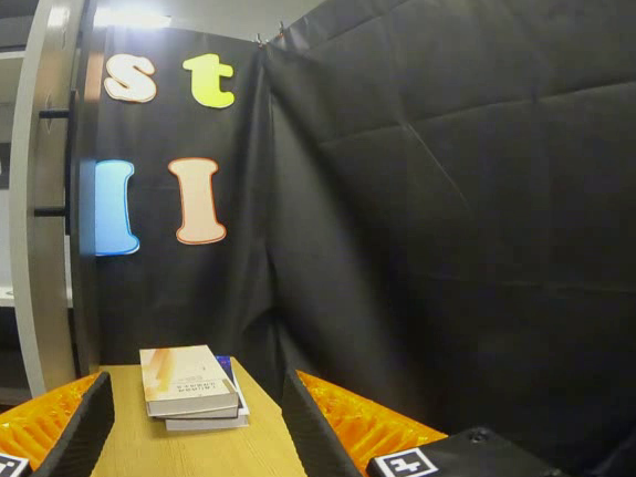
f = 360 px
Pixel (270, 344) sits 117.8 cm from the camera.
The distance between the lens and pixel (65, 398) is 9.6 cm.
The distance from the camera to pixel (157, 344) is 96.4 cm.
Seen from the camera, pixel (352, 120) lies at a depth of 96.1 cm.
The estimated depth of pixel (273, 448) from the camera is 56.8 cm.
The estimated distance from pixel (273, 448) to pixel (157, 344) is 59.0 cm.
